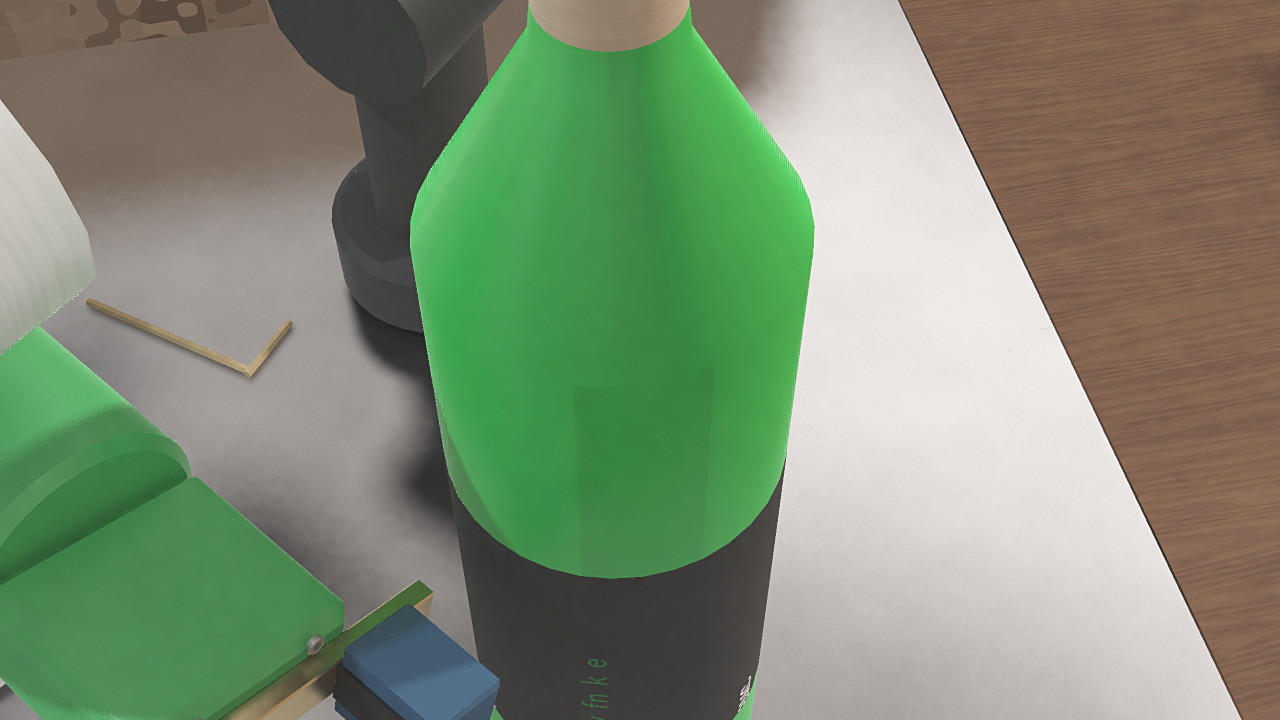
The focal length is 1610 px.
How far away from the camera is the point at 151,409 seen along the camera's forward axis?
60.6 cm

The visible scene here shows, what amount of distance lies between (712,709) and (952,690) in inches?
4.36

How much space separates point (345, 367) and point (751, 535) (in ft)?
0.86

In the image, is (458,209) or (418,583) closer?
(458,209)

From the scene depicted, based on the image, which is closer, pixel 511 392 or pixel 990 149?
pixel 511 392

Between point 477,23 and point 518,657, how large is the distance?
0.21 m

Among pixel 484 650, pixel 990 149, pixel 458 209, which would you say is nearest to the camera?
pixel 458 209

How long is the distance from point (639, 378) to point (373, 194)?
30.7cm

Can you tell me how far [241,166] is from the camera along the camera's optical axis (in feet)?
2.24

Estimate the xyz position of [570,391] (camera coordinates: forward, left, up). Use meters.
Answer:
(0.327, 0.014, -0.006)

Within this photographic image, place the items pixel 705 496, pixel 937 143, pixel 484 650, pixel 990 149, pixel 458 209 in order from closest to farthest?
pixel 458 209 → pixel 705 496 → pixel 484 650 → pixel 937 143 → pixel 990 149

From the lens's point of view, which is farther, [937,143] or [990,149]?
[990,149]

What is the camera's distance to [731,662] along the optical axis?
45.1 cm

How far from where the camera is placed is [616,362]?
0.32 meters

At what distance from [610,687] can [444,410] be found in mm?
104

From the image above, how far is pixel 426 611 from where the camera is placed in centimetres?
39.1

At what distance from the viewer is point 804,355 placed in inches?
24.51

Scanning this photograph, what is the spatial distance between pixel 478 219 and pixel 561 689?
166 millimetres

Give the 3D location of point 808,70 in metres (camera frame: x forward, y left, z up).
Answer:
(0.720, -0.075, 0.129)

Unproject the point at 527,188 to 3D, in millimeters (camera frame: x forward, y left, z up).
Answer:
(312, 22, 33)

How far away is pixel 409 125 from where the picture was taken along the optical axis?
0.56 m

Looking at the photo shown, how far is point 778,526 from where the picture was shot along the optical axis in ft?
1.89

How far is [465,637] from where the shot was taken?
549mm
